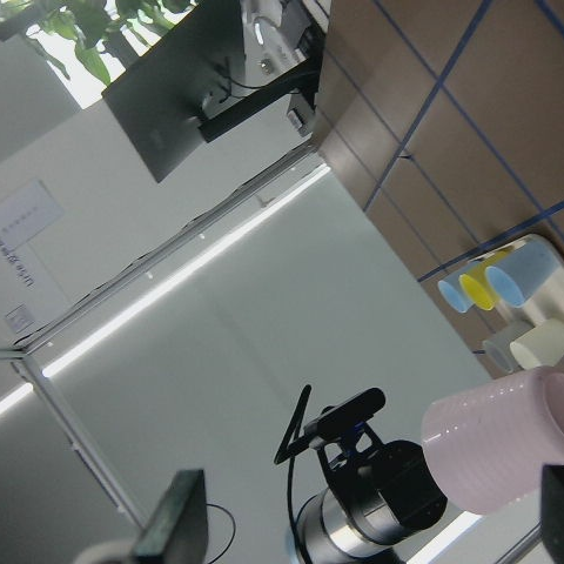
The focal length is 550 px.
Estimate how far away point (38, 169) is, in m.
2.535
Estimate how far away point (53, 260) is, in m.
2.496
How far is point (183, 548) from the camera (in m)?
0.123
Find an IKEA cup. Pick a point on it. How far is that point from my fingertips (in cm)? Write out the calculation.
Where the fingertips would meet: at (369, 478), depth: about 16.0 cm
IKEA cup: at (521, 273), depth: about 78.6 cm
Forward = object depth - fingertip depth = 78.6 - 16.0 = 62.6 cm
Right of the fingertips: about 26.4 cm
Down from the fingertips: about -7.0 cm
Total distance = sqrt(forward^2 + right^2 + down^2) = sqrt(62.6^2 + 26.4^2 + (-7.0)^2) = 68.3 cm
